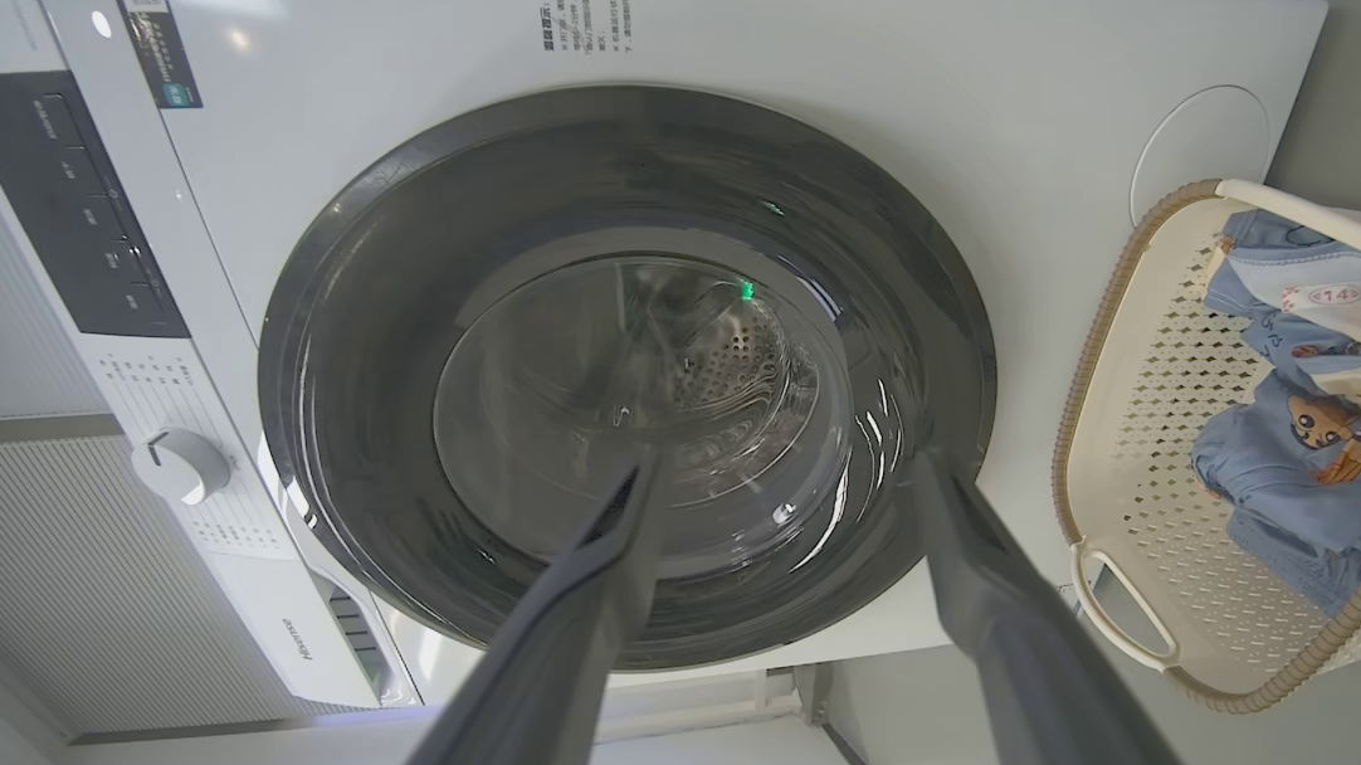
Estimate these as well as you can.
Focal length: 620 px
Question: Q: distance between the knob and the door, in cm? Leave out the unit.
Answer: 20.4

Question: the depth at the knob, in cm? Leave out the unit.
Answer: 38.5

Question: Find the true width of the knob. Use cm. Leave out the unit.
Answer: 5.1

Question: In this picture, how far from the camera is the door, in cm? Leave out the unit.
Answer: 31.5

